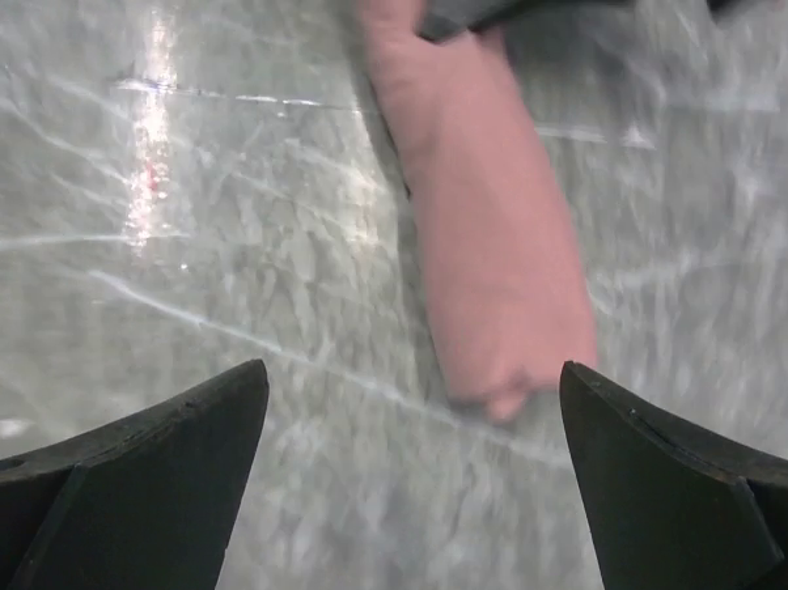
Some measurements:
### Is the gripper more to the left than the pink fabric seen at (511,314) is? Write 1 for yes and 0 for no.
1

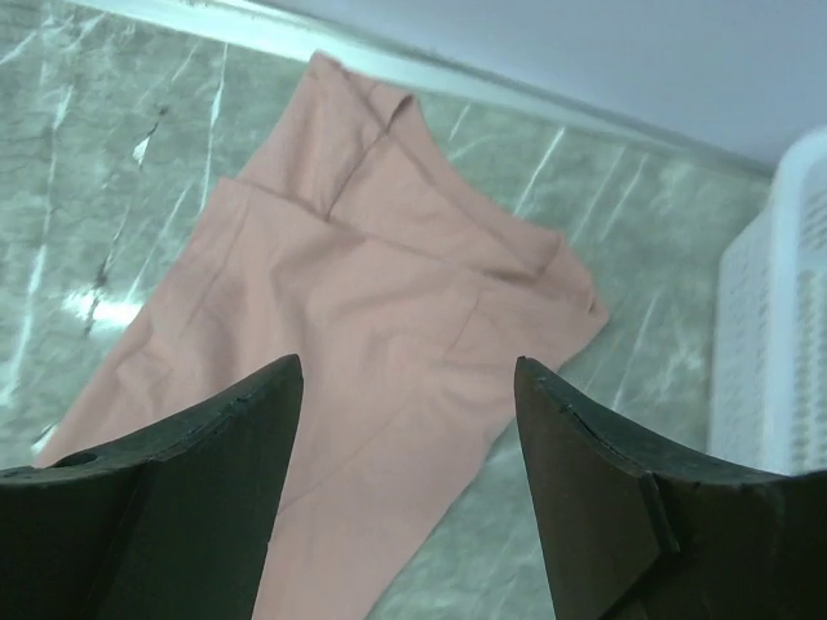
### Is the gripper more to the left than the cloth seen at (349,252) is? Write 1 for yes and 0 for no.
0

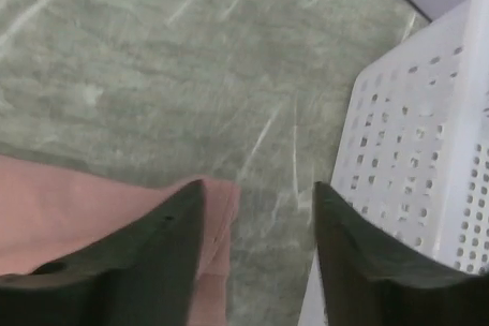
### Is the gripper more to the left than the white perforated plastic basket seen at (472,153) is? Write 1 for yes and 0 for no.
1

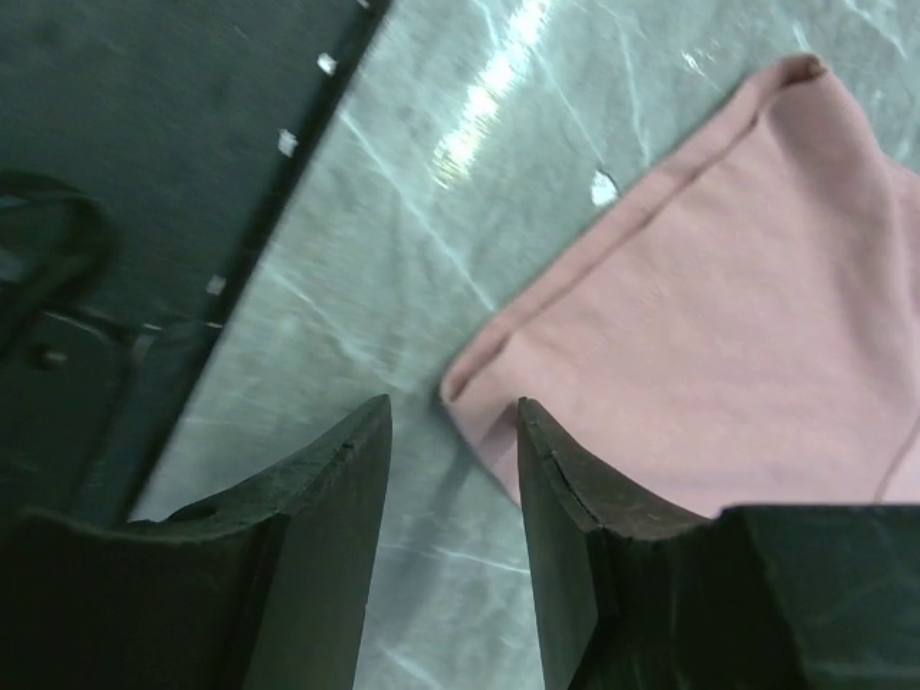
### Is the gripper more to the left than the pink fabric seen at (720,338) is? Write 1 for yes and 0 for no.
1

